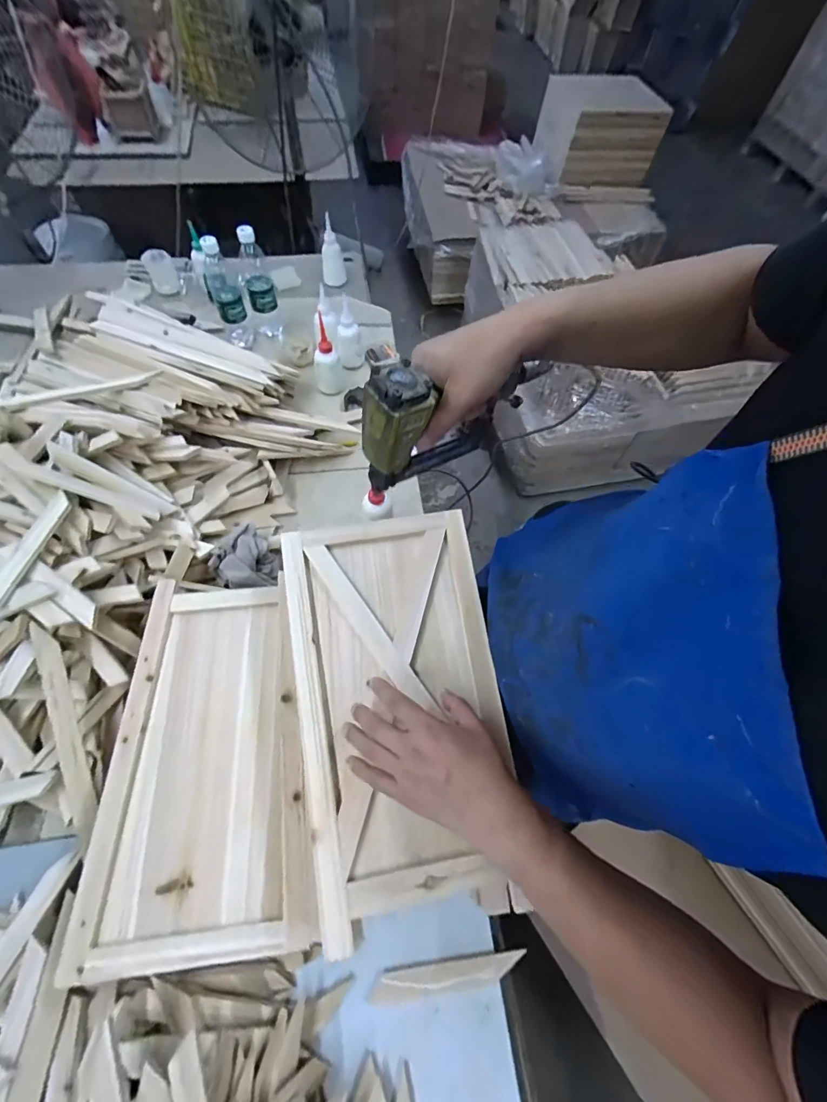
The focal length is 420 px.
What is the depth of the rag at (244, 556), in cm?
73.5
